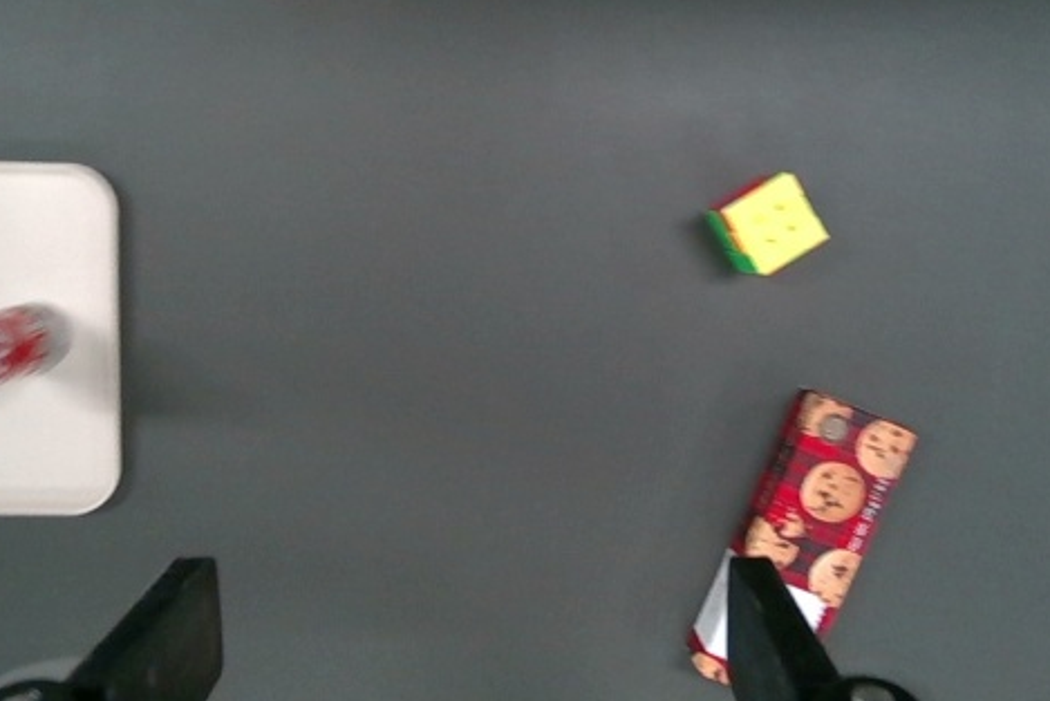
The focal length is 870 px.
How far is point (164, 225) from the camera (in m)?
0.657
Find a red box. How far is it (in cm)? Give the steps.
Position in the image: (838, 464)
Edges: (744, 523), (854, 573)
Apparent size = √((854 − 744)² + (573 − 523)²) = 121 px
Real size ≈ 9.3 cm
Distance from the camera = focal length × real size ÷ apparent size = 870 × 9.3 ÷ 121 = 66.9 cm
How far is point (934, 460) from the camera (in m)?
0.709
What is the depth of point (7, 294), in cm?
65.2
